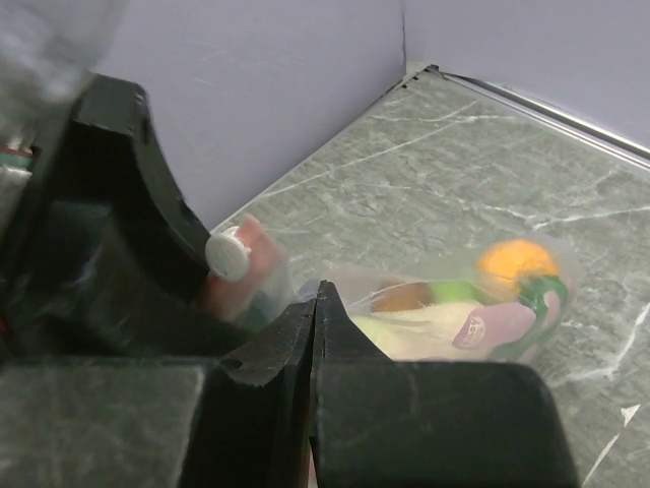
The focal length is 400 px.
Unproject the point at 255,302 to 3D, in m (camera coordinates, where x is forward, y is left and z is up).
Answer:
(0.136, 0.026, -0.021)

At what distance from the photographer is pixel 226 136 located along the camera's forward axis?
55.2 cm

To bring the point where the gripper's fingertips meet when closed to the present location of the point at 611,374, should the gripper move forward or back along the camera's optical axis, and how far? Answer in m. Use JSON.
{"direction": "forward", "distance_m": 0.245}

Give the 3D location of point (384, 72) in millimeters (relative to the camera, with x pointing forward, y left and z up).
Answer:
(725, -94, 308)

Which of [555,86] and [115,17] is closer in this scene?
[115,17]

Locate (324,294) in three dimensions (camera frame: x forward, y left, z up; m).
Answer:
(0.127, 0.003, -0.017)

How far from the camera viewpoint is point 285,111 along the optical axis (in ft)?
1.973

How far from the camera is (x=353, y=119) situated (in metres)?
0.728

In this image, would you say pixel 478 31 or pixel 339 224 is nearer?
pixel 339 224

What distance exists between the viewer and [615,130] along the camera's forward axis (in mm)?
568

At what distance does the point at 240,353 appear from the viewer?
8.3 centimetres

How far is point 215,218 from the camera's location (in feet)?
1.996

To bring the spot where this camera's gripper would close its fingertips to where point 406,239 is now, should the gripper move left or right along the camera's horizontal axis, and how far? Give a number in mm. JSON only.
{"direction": "right", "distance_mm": 102}

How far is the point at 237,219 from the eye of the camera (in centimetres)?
59.2

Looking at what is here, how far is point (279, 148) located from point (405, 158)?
0.642 ft

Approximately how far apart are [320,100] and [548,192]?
1.198ft

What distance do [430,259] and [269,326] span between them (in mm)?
423

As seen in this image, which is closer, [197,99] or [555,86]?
[197,99]

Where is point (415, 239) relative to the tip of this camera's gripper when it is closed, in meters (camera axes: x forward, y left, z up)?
(0.369, -0.113, 0.022)

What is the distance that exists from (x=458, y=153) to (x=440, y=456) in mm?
608

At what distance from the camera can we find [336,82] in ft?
2.130

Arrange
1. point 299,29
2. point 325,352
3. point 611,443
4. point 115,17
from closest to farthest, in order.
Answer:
point 325,352
point 611,443
point 115,17
point 299,29

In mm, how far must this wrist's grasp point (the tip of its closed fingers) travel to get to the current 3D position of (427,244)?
384

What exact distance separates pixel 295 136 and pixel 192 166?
0.576 feet

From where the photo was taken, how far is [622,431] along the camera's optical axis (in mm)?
367

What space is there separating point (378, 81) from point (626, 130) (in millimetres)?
395

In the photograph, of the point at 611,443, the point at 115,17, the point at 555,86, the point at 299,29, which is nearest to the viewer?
the point at 611,443
